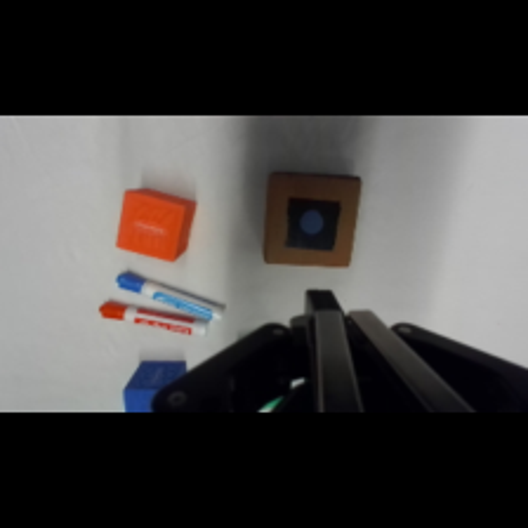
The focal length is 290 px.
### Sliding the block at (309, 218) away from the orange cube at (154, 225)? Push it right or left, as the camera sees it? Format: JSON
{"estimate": "right"}

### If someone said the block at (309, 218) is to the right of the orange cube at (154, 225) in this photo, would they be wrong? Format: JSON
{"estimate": "no"}

